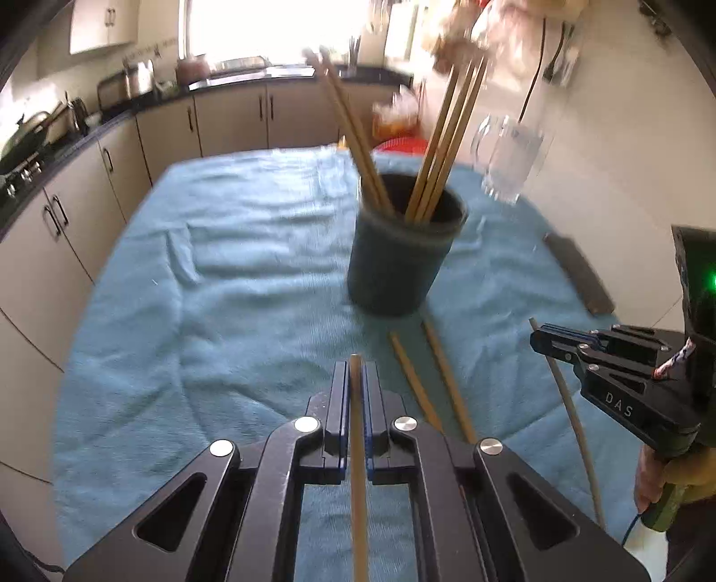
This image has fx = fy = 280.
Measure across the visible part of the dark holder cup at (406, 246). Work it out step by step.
True size ≈ 7.0 cm
Edge pixels: (353, 240), (447, 252)
Apparent size = √((447 − 353)² + (252 − 240)²) = 95 px
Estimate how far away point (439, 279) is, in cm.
28.0
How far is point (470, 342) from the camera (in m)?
0.234
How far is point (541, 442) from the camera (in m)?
0.173
